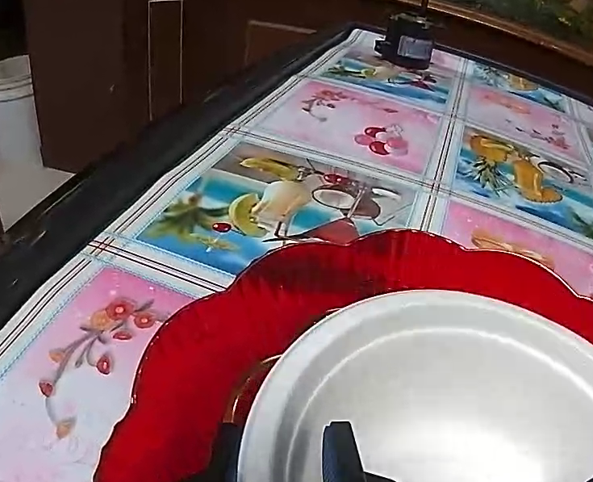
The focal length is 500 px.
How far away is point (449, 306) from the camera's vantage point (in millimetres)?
148

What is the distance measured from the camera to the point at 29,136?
164.2 cm

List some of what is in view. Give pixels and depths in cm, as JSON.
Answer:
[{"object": "bench", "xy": [2, 425], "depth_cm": 15.0}, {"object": "white plate", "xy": [472, 425], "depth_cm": 14.1}, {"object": "larger red plate", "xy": [181, 394], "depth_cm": 13.1}]

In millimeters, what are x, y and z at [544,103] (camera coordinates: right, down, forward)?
(301, -176, 541)

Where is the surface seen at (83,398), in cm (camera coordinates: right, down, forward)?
(-8.0, 5.7, 16.7)

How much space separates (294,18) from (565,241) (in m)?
1.19

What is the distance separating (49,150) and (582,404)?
184.1 cm

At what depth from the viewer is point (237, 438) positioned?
10.4 centimetres

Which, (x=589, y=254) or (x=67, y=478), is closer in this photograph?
(x=67, y=478)

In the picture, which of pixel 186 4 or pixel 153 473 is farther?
pixel 186 4

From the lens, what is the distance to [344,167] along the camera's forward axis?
32.8 cm

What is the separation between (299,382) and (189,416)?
0.04 metres

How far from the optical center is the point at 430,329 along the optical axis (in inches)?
5.70

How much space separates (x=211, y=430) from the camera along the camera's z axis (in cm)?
13.0

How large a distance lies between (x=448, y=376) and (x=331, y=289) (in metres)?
0.05

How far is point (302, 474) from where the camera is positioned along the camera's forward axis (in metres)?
0.11

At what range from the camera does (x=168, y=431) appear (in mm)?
122

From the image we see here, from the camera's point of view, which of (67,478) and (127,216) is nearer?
(67,478)
